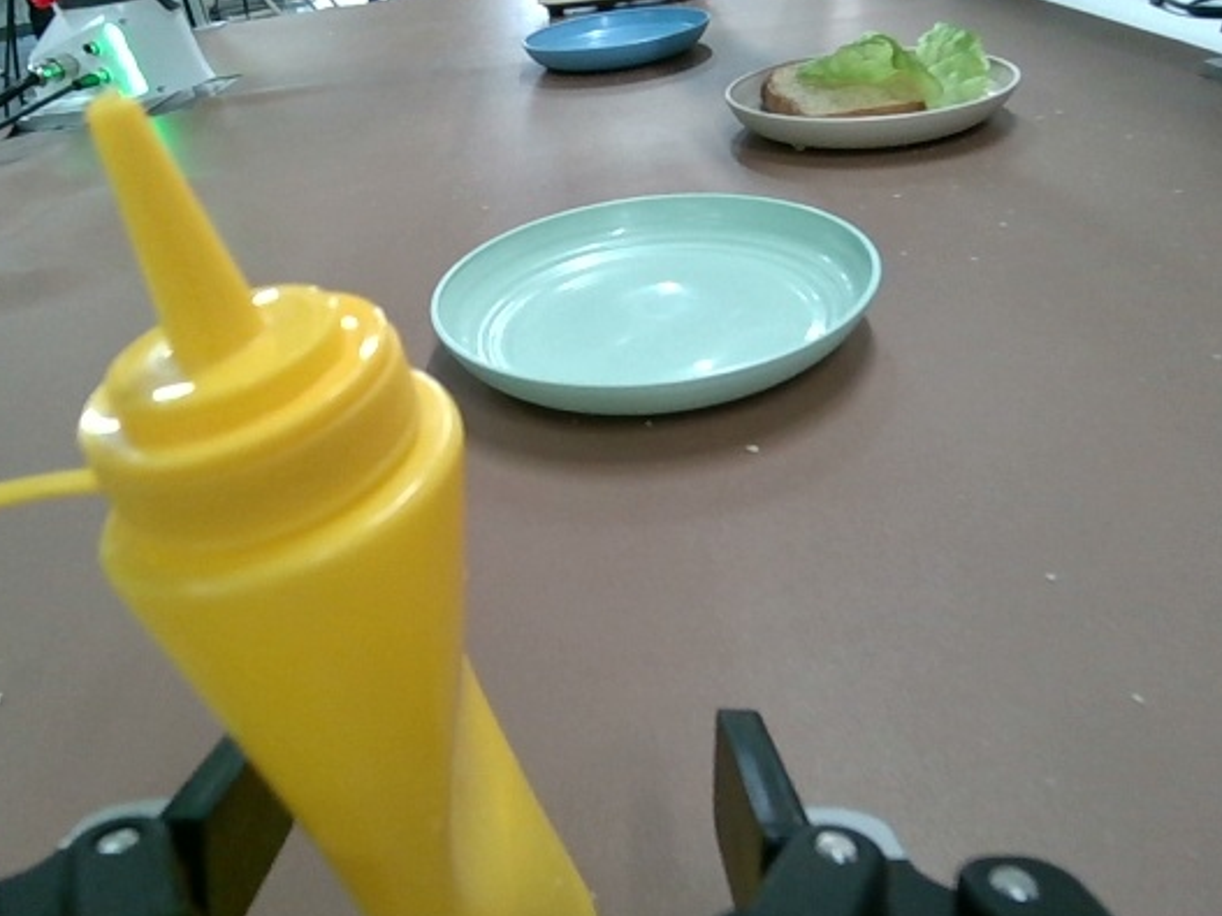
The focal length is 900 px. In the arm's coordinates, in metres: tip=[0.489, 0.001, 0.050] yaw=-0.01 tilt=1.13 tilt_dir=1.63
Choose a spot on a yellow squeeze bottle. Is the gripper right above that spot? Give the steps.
Yellow squeeze bottle: at (272, 455)
Spot straight below the gripper: (555, 904)
Offset right in the picture ≈ -0.004 m
Offset up in the picture ≈ -0.039 m, ignoring height (the point only appears above the landing spot because of the viewpoint)
Picture right, in the arm's axes = (cos(yaw), sin(yaw)) = (cos(-0.01), sin(-0.01)) = (1.000, -0.010)
Picture up, in the arm's axes = (-sin(yaw), cos(yaw)) = (0.010, 1.000)
Move = offset right * picture right + offset up * picture up = -0.004 * (1.000, -0.010) + (-0.039) * (0.010, 1.000) = (-0.004, -0.039) m
Goal = tip + move = (0.489, 0.001) + (-0.004, -0.039) = (0.485, -0.038) m
Distance to move = sqrt((-0.004)^2 + (-0.039)^2) = 0.039 m
Lined up (within 0.02 m)? 0.039 >= 0.02, so no
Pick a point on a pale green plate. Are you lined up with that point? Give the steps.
Pale green plate: at (664, 304)
Spot straight below the gripper: (555, 904)
Offset right in the picture ≈ 0.051 m
Offset up in the picture ≈ 0.274 m
Picture right, in the arm's axes = (cos(yaw), sin(yaw)) = (cos(-0.01), sin(-0.01)) = (1.000, -0.010)
Picture up, in the arm's axes = (-sin(yaw), cos(yaw)) = (0.010, 1.000)
Move = offset right * picture right + offset up * picture up = 0.051 * (1.000, -0.010) + 0.274 * (0.010, 1.000) = (0.054, 0.273) m
Goal = tip + move = (0.489, 0.001) + (0.054, 0.273) = (0.543, 0.274) m
Distance to move = sqrt(0.054^2 + 0.273^2) = 0.278 m
Lined up (within 0.02 m)? 0.278 >= 0.02, so no
